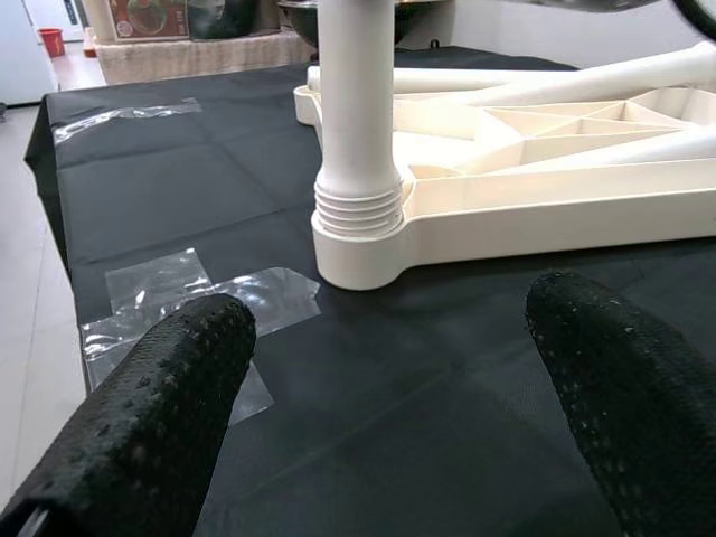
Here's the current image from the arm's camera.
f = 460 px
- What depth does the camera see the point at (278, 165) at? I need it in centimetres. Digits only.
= 41.0
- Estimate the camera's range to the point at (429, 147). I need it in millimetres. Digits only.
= 407
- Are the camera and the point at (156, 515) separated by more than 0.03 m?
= Yes.
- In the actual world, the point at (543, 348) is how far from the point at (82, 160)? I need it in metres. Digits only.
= 0.467
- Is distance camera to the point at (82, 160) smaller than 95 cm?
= Yes.
